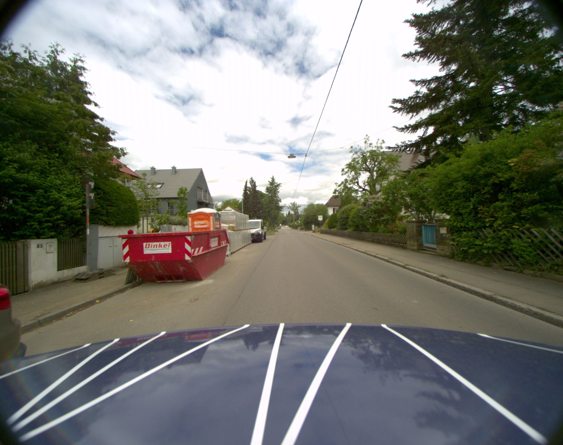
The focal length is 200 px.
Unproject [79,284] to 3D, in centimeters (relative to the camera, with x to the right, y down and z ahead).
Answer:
(-541, 160, 527)

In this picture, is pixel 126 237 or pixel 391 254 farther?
pixel 391 254

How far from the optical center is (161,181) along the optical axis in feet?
99.6

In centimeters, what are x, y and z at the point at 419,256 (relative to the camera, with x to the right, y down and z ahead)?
(572, 133, 827)

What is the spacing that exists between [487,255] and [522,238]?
81cm

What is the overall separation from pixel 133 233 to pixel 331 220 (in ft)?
77.4

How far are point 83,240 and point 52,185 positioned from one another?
5.12ft

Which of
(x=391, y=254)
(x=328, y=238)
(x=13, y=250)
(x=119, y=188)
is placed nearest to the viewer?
(x=13, y=250)

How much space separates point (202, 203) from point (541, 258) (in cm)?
3439

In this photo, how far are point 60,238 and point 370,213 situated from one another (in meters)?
14.6

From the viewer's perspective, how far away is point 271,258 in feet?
32.0

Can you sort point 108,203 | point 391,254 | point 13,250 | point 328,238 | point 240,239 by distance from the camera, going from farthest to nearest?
point 328,238 > point 240,239 > point 391,254 > point 108,203 > point 13,250

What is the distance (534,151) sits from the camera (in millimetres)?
4729

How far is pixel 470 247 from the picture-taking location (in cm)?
607

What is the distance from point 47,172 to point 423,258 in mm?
12120

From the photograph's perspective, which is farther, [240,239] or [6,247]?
[240,239]

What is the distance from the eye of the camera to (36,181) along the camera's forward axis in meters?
4.79

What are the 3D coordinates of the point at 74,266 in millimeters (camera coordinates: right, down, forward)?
(-5978, 1199, 5683)

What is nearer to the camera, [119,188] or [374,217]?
[119,188]

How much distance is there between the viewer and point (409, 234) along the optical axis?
925 centimetres

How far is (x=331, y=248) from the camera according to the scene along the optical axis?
1266 cm

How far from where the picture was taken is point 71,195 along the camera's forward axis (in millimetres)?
5216

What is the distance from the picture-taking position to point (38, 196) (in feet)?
15.5
